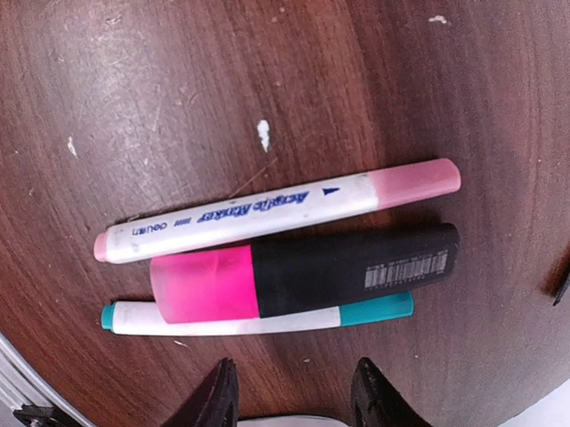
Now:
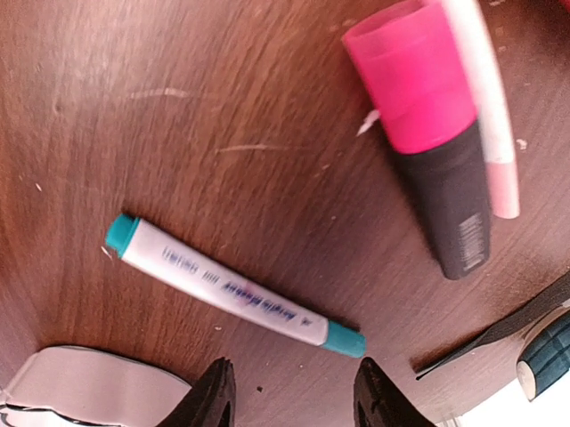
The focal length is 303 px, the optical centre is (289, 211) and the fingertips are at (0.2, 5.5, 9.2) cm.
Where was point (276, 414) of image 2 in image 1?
[439, 408]
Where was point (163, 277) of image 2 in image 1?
[217, 332]
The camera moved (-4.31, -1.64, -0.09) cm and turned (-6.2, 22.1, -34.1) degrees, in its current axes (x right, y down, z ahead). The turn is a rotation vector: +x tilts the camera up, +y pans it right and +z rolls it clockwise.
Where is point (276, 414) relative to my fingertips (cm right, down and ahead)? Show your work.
In image 1: (439, 408)
Lens distortion: too large to triangulate
Depth ~ 20.0 cm
Right of the camera ~ -1.0 cm
Down from the camera ~ 16.0 cm
Offset = (right, down, depth) - fingertips = (-1.0, 16.0, 20.0) - (0.2, 5.5, 9.2) = (-1.2, 10.5, 10.8) cm
Would the fingertips close on that exact spot? no
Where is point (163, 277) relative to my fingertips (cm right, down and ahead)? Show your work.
In image 1: (217, 332)
Lens distortion: significant, but it mostly cancels in the depth
Corrected for the turn = (217, 332) rotated by (6.2, -22.1, 34.1) degrees = (22, 209)
Parallax in x = 22 - 163 = -141 px
Pixels from centre = 22 - 289 = -267 px
Depth = (focal length * move right - pixels from centre * move ahead) / parallax = (303 * (-4.31) - (-267) * (-0.09)) / (-141) = (-1305.93 - 24.03) / (-141) = -1329.96 / (-141) = 9.4 cm
Right of the camera ~ -4.2 cm
Down from the camera ~ 2.2 cm
Offset = (right, down, depth) - fingertips = (-4.2, 2.2, 9.4) - (0.2, 5.5, 9.2) = (-4.4, -3.3, 0.2) cm
Would the fingertips close on that exact spot? no
